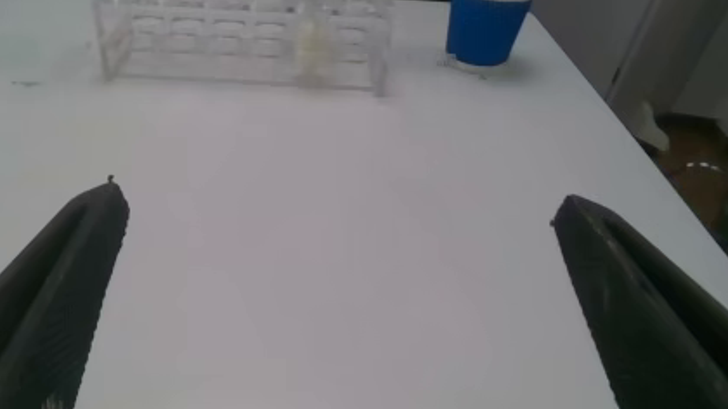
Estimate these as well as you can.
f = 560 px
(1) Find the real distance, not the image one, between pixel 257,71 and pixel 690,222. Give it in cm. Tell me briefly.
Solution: Going straight from pixel 257,71 to pixel 690,222 covers 34.5 cm.
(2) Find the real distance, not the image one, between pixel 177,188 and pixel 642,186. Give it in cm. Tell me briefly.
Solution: Going straight from pixel 177,188 to pixel 642,186 covers 32.4 cm.
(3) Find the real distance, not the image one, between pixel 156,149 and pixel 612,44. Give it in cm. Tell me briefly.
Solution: Going straight from pixel 156,149 to pixel 612,44 covers 153.2 cm.
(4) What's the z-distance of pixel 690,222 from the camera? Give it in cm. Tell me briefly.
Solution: Pixel 690,222 sits 39.5 cm from the camera.
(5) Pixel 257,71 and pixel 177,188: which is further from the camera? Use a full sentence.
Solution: Given pixel 257,71 and pixel 177,188, the farther one from the lens is pixel 257,71.
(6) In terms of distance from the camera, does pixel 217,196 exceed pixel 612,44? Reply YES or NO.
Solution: NO
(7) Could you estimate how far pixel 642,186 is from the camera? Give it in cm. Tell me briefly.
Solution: Judging by eye, pixel 642,186 is 42.5 cm from the camera.
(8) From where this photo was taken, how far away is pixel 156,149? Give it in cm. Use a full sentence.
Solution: From the viewpoint of this photo, pixel 156,149 is 39.0 cm away.
